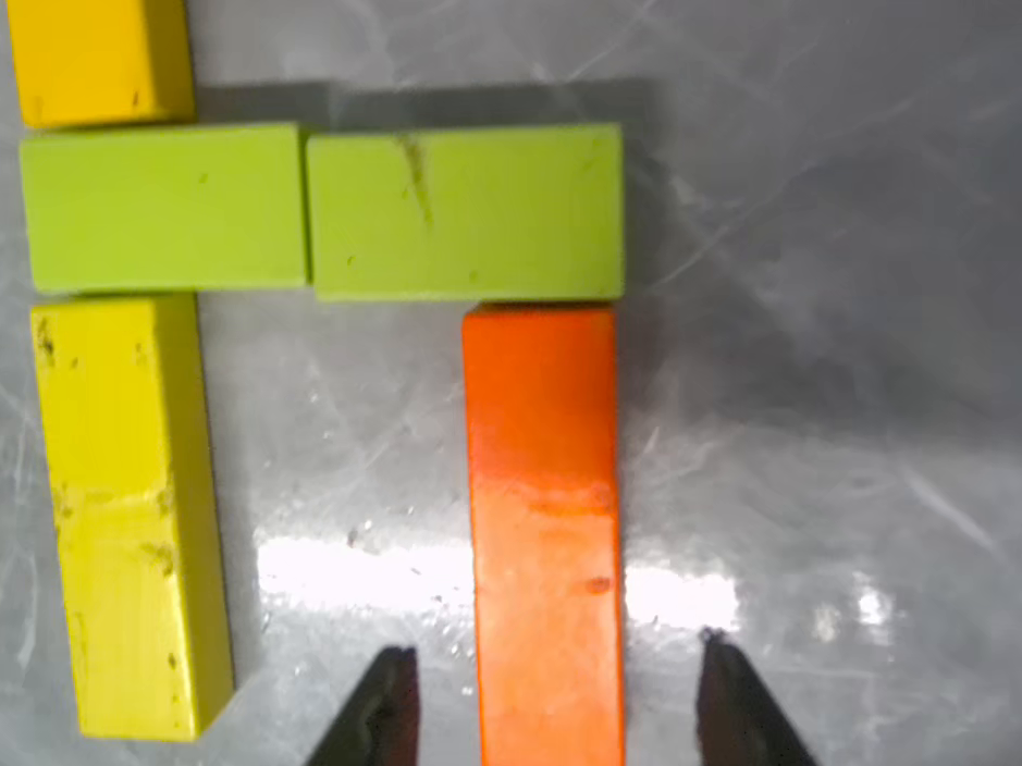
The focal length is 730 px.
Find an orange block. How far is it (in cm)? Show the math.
Position in the image: (540, 495)
Endpoints: (473, 549), (620, 545)
Size in pixels = sqrt((620 - 473)^2 + (549 - 545)^2) = 147 px
Physical size: about 2.9 cm
Distance = focal length * physical size / size in pixels = 730 * 2.9 / 147 = 14.4 cm
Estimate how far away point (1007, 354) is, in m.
0.140
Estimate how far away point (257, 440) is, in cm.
16.4
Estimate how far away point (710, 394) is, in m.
0.149
